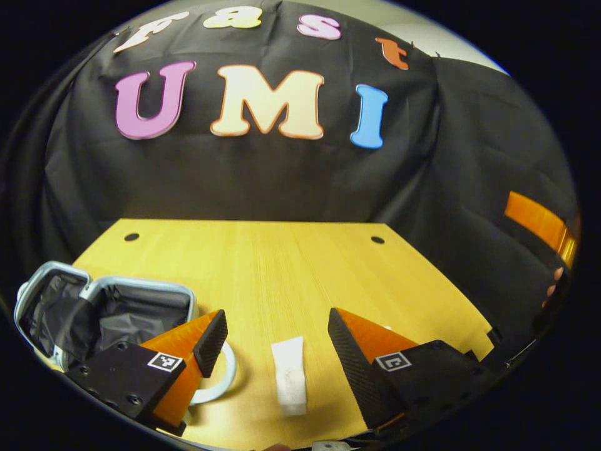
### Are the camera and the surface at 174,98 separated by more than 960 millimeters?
No.

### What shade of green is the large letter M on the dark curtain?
The large letter M is not green; it is cream with an orange edge.

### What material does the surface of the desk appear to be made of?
The surface of the desk appears to be made of wood or a wood-effect laminate.

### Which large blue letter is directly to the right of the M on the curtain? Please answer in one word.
I

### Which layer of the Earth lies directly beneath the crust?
The mantle

